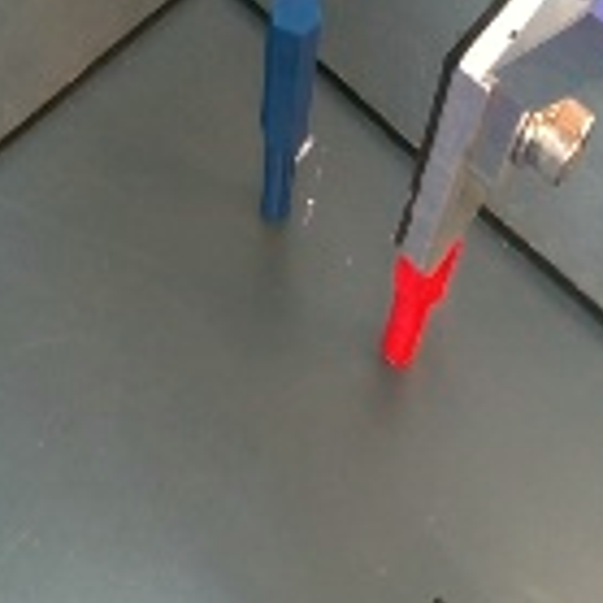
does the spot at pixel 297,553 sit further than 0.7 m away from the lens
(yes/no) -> No.
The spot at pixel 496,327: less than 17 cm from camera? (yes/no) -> No.
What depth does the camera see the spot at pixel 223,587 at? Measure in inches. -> 11.1 in.
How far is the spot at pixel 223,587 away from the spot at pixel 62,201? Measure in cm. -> 17.0 cm.
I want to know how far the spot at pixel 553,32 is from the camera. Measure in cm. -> 10.0 cm.
